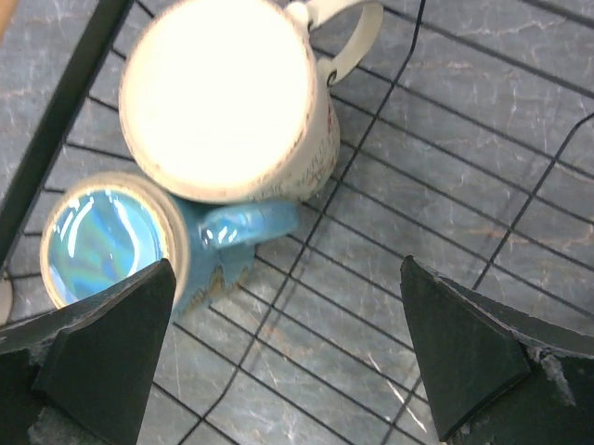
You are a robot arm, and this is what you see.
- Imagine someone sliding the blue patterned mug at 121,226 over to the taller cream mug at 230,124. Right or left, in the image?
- right
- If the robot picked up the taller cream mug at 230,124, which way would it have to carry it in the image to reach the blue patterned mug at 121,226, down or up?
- down
